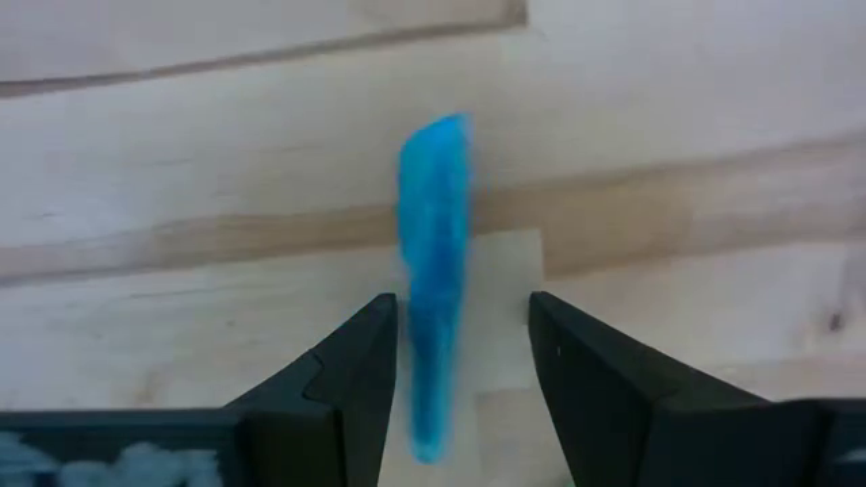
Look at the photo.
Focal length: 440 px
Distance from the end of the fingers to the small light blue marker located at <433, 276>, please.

1.5 centimeters away.

